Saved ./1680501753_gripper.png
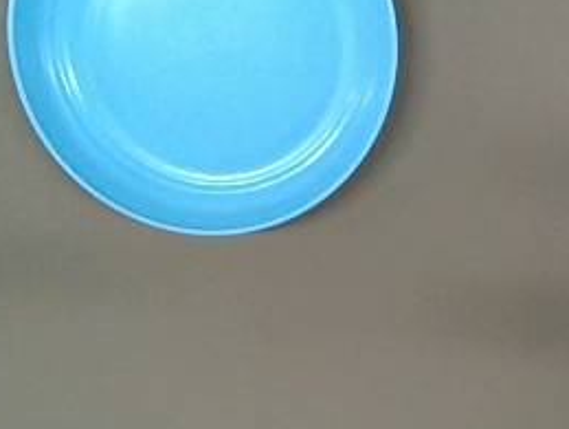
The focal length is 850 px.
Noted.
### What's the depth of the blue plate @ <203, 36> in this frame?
18.0 inches

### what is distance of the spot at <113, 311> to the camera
20.2 inches

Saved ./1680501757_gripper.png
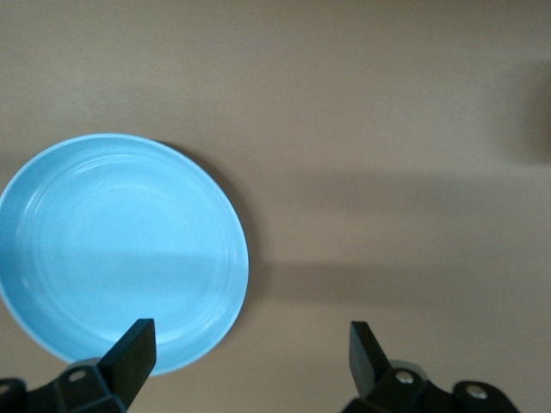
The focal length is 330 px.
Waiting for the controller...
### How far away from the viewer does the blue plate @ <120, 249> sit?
10.8 inches

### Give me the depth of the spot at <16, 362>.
11.9 inches

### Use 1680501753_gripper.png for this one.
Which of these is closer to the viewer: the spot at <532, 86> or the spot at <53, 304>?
The spot at <532, 86>

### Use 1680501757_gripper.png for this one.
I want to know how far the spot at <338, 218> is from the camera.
10.9 inches

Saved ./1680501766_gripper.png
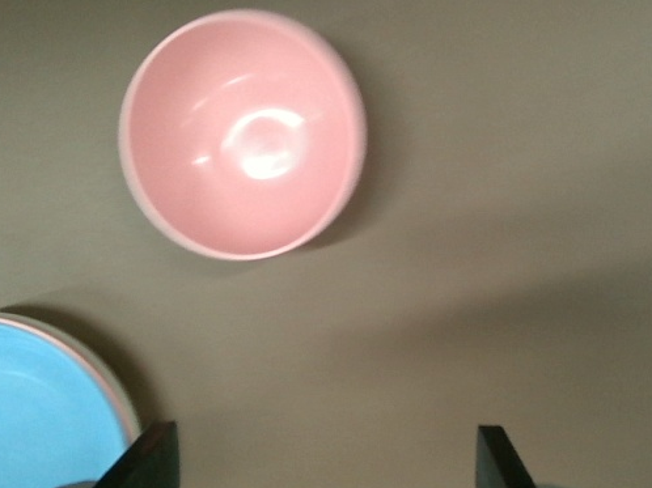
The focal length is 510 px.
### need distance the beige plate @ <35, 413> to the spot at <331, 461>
8.3 inches

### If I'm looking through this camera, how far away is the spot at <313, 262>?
13.5 inches

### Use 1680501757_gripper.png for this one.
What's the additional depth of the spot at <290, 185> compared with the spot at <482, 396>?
7.0 inches

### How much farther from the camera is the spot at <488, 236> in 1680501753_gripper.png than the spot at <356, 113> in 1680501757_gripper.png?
8.2 inches

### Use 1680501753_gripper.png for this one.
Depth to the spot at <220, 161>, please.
18.6 inches

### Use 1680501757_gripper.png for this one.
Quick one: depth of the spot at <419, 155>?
10.5 inches

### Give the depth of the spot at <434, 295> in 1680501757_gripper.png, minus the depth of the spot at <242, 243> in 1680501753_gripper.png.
-7.9 inches

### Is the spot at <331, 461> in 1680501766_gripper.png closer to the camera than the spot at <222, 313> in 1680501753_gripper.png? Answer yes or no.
Yes

